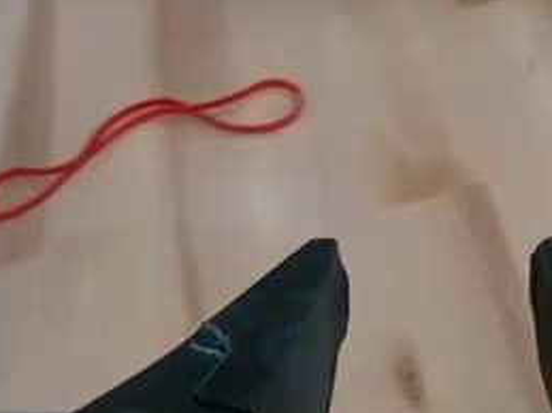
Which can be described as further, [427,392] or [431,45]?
[431,45]

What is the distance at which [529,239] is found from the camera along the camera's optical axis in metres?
0.250

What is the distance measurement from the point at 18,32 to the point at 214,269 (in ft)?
0.599

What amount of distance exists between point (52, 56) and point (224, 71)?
3.57 inches

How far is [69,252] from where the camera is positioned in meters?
0.293

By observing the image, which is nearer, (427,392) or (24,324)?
(427,392)

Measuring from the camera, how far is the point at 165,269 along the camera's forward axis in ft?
0.917

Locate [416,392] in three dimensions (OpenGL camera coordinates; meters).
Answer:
(0.048, -0.062, -0.233)

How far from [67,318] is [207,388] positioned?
0.227 metres

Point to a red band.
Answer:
(105, 137)

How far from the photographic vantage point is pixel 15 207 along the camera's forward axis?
1.020 feet

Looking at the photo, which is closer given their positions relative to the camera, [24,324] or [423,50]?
[24,324]

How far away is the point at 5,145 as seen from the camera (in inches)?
13.02

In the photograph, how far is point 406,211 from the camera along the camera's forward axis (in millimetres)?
268

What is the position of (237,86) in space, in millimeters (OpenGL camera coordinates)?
(-16, 55, -320)

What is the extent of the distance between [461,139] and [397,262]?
0.201 ft

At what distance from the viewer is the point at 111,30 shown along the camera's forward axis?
1.171 feet

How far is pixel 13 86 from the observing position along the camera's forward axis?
0.350 meters
